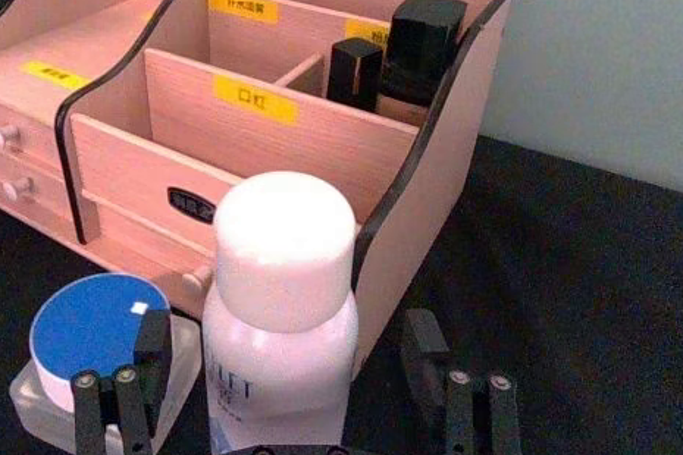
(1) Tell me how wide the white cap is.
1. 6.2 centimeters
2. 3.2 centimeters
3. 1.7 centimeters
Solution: 2. 3.2 centimeters
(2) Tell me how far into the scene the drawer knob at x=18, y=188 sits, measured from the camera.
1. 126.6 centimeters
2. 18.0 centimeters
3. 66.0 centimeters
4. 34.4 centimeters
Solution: 4. 34.4 centimeters
